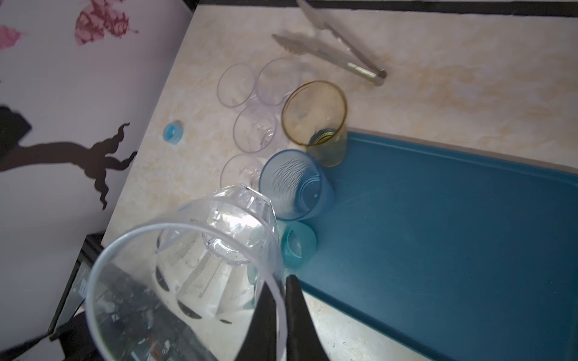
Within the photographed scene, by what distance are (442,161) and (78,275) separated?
2.948ft

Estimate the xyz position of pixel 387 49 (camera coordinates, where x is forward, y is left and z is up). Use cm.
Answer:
(37.4, -19.7, 21.0)

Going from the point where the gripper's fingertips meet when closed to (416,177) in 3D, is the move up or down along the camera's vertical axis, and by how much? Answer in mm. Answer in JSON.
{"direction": "up", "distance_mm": 41}

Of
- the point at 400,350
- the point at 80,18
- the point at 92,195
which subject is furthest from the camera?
the point at 92,195

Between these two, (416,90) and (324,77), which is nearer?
(416,90)

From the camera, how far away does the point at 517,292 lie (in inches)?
10.12

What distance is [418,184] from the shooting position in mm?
315

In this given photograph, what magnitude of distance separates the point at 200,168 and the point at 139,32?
401 millimetres

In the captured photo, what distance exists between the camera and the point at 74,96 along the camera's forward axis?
18.92 inches

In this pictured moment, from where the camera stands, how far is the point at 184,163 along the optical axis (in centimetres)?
50.2

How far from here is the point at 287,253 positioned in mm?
370

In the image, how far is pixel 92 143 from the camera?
21.17 inches

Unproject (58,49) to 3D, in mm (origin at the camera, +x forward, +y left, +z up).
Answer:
(436, 479, 246)

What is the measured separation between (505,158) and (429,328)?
0.249 metres

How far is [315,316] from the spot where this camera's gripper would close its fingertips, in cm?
30.9

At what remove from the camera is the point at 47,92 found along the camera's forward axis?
0.441 meters

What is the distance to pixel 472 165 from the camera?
296mm

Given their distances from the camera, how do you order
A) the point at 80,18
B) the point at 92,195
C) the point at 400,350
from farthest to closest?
the point at 92,195
the point at 80,18
the point at 400,350

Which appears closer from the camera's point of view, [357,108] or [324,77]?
[357,108]

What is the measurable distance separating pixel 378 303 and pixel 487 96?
13.27 inches

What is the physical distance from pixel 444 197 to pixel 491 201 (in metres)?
0.053

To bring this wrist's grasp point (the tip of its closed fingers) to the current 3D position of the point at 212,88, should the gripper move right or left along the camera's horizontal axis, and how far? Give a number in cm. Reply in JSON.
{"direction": "left", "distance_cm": 17.0}

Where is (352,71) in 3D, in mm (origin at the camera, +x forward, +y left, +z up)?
(383, -135, 177)

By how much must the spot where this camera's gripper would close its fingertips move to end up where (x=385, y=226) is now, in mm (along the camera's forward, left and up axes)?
(226, -167, -32)

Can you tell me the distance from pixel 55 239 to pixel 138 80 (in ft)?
1.489

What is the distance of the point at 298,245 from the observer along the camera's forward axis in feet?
1.197
